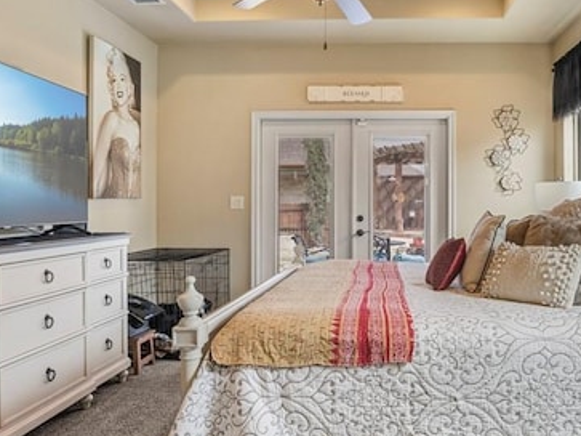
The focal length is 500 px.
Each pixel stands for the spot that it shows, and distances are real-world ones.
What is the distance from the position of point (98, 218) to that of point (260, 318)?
274 cm

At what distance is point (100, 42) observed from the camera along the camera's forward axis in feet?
13.1

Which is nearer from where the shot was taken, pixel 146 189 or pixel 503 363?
pixel 503 363

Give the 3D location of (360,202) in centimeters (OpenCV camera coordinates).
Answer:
(69, -15, 481)

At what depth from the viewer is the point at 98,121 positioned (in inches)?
159

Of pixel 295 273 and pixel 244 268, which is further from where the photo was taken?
pixel 244 268

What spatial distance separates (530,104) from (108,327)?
389cm

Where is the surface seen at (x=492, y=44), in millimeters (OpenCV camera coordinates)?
(1878, -1621, 4427)

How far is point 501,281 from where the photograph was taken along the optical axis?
6.40 feet

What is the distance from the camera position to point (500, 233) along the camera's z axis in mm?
2323

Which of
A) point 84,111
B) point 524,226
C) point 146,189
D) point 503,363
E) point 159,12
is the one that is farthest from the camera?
point 146,189

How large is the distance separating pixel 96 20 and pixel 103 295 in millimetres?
2117

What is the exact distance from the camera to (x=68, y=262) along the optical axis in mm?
2859

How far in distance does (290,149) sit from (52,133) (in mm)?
2276

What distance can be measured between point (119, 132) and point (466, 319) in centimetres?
347

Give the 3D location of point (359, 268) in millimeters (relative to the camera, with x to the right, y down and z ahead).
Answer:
(403, 289, 2861)

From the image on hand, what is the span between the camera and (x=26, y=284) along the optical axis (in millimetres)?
2559

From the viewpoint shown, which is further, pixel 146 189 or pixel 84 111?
pixel 146 189

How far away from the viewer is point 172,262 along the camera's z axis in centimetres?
465

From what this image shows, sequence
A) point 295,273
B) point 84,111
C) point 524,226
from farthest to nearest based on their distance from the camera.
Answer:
point 84,111 → point 295,273 → point 524,226

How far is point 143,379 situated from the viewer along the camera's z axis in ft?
11.7

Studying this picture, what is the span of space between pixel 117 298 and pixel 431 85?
318 cm

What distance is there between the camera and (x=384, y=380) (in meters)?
1.56
